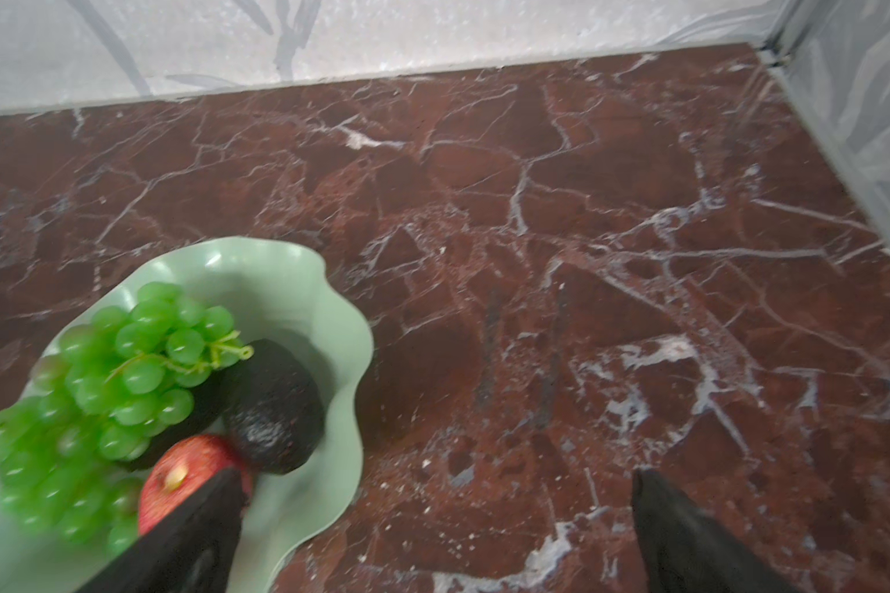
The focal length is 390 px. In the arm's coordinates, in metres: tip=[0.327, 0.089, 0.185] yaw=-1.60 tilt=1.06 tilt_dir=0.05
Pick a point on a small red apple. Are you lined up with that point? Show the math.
Small red apple: at (188, 465)
Where the gripper would land, going straight down: (465, 521)
Gap right in the picture ≈ -0.159 m
Gap up in the picture ≈ 0.025 m
Picture right, in the arm's axes = (cos(yaw), sin(yaw)) = (cos(-1.60), sin(-1.60)) = (-0.029, -1.000)
Picture up, in the arm's axes = (-sin(yaw), cos(yaw)) = (1.000, -0.029)
Move = gap right × picture right + gap up × picture up = -0.159 × (-0.029, -1.000) + 0.025 × (1.000, -0.029) = (0.030, 0.158) m
New position = tip + move = (0.327, 0.089) + (0.030, 0.158) = (0.357, 0.247) m
Distance to move = √(0.030² + 0.158²) = 0.161 m
Lined up (within 0.02 m)? 0.161 ≥ 0.02, so no
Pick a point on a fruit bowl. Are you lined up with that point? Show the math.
Fruit bowl: at (257, 276)
Where the gripper would land, going straight down: (465, 521)
Gap right in the picture ≈ -0.143 m
Gap up in the picture ≈ 0.144 m
Picture right, in the arm's axes = (cos(yaw), sin(yaw)) = (cos(-1.60), sin(-1.60)) = (-0.029, -1.000)
Picture up, in the arm's axes = (-sin(yaw), cos(yaw)) = (1.000, -0.029)
Move = gap right × picture right + gap up × picture up = -0.143 × (-0.029, -1.000) + 0.144 × (1.000, -0.029) = (0.148, 0.139) m
New position = tip + move = (0.327, 0.089) + (0.148, 0.139) = (0.475, 0.228) m
Distance to move = √(0.148² + 0.139²) = 0.203 m
Lined up (within 0.02 m)? 0.203 ≥ 0.02, so no
